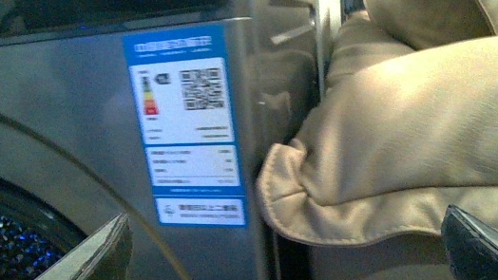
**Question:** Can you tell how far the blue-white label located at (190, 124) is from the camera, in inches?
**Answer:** I'd estimate 10 in.

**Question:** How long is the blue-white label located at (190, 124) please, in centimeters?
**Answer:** About 13 cm, I think.

